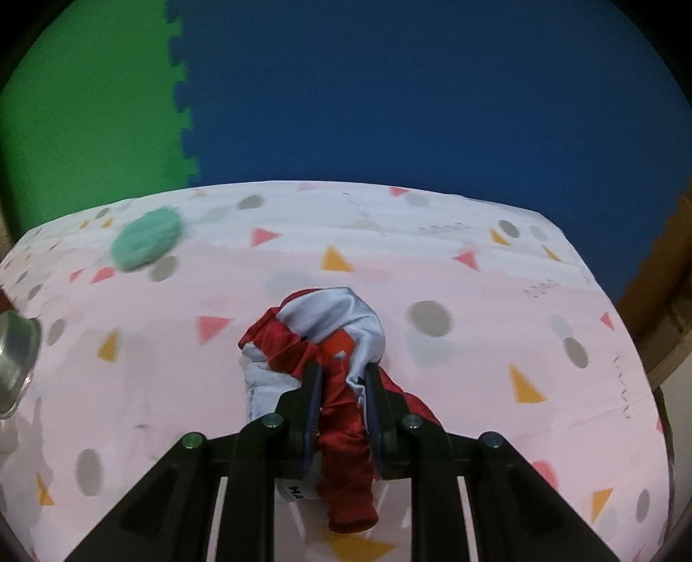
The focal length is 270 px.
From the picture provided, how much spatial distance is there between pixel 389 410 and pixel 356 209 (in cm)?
22.6

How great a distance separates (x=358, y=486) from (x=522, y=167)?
40.7 centimetres

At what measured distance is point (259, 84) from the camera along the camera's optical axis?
23.0cm

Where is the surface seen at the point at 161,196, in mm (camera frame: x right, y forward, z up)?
(-259, 301, 147)

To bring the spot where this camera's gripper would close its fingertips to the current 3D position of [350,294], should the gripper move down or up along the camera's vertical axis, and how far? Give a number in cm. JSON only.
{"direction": "up", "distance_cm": 3.8}

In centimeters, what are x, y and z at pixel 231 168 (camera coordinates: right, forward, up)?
(-14.9, 30.9, 17.6)

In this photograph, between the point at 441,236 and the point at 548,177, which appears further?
the point at 548,177

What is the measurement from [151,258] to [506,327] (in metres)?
0.310

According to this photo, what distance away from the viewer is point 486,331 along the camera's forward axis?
0.167 m

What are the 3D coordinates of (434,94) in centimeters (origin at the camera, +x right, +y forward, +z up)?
(11.1, 22.9, 24.0)

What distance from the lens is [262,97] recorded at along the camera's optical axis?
242mm

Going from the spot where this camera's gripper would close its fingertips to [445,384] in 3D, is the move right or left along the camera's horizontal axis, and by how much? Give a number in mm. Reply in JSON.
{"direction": "right", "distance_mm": 60}

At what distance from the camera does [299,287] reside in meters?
0.189

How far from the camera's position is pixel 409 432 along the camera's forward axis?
2.84 inches

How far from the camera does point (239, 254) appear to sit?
21.3cm

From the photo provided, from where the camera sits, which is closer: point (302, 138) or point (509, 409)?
point (509, 409)

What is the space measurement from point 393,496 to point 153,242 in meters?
0.265

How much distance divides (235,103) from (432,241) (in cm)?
28.8

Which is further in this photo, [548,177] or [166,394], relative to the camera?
[548,177]

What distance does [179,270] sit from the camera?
0.652 ft

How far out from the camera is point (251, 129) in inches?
10.72

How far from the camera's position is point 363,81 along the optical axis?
22.7cm

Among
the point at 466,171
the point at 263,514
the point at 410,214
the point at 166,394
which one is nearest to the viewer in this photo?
the point at 263,514

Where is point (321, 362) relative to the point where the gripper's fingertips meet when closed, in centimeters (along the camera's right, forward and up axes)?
(-0.9, -1.9, 0.9)

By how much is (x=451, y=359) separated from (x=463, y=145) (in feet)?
0.907

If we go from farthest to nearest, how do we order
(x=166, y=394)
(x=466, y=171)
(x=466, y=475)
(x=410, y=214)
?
(x=466, y=171) > (x=410, y=214) > (x=166, y=394) > (x=466, y=475)

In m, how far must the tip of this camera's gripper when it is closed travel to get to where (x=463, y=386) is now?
0.074
